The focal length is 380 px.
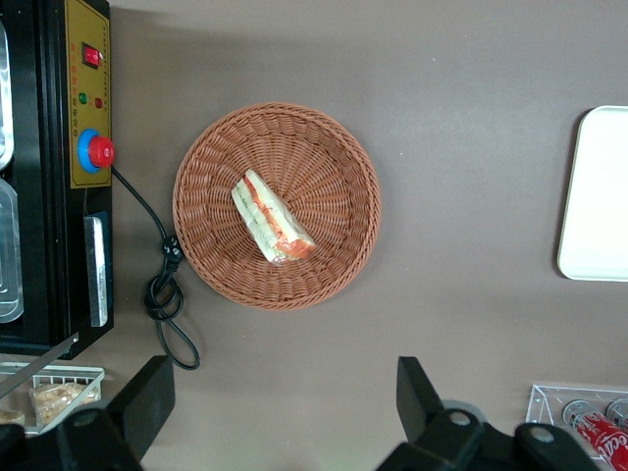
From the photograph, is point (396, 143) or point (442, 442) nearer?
point (442, 442)

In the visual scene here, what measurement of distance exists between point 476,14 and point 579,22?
148 millimetres

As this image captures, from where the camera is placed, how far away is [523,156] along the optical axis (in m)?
0.575

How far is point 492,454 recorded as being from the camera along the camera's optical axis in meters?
0.098

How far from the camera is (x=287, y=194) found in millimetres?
567

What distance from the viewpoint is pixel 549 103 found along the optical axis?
1.843ft

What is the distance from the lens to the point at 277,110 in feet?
1.668

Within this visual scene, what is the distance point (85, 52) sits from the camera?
18.75 inches

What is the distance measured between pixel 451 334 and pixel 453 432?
0.568 metres

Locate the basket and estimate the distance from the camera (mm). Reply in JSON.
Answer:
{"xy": [334, 186], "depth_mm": 567}

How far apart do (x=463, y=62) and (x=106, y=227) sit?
566mm

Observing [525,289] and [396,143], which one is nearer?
[396,143]

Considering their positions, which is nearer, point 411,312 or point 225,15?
point 225,15

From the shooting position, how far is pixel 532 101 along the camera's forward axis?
561 mm

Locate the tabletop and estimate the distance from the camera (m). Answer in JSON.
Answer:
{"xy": [461, 196], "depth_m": 0.586}

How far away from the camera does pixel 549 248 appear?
0.600 meters

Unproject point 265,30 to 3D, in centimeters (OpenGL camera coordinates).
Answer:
(-7.4, 30.1, -54.4)

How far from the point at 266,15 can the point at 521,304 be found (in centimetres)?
59.3

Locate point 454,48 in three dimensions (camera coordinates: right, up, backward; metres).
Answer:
(0.200, 0.278, -0.548)
